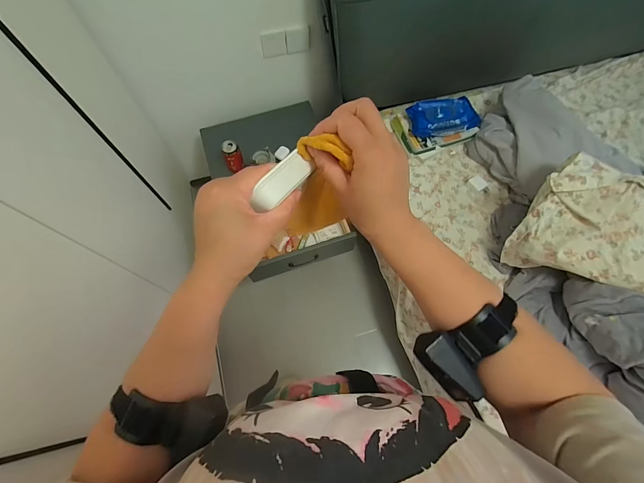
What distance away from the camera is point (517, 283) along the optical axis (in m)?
0.967

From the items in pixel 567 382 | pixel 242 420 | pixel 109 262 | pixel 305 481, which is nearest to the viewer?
pixel 305 481

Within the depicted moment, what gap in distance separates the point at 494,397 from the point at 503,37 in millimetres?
1320

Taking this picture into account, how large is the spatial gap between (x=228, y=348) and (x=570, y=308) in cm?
126.5

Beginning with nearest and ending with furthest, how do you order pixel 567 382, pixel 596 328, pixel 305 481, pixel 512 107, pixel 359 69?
pixel 305 481, pixel 567 382, pixel 596 328, pixel 512 107, pixel 359 69

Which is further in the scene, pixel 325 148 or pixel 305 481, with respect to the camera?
pixel 325 148

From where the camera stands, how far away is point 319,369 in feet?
4.703

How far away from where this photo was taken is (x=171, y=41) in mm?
1229

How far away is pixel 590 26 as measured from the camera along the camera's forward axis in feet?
3.657

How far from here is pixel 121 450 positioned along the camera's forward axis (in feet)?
0.860

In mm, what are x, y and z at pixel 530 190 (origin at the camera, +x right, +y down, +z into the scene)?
(664, -163, 1018)

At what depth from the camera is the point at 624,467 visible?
0.699 feet

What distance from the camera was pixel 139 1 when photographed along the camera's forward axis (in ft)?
3.675

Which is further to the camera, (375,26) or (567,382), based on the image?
(375,26)

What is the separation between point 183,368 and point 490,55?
4.702 ft

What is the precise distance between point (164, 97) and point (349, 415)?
139.6 centimetres

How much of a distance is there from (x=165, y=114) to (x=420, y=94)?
1.039 m

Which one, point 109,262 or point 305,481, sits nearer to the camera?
point 305,481

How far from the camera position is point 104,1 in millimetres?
1047

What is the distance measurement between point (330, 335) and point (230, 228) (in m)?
1.261

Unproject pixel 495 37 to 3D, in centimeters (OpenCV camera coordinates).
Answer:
(62.5, -73.6, 115.4)

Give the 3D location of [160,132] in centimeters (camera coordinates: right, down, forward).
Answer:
(-65.4, -44.0, 129.3)

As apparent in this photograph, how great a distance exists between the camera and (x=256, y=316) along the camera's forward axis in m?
1.477
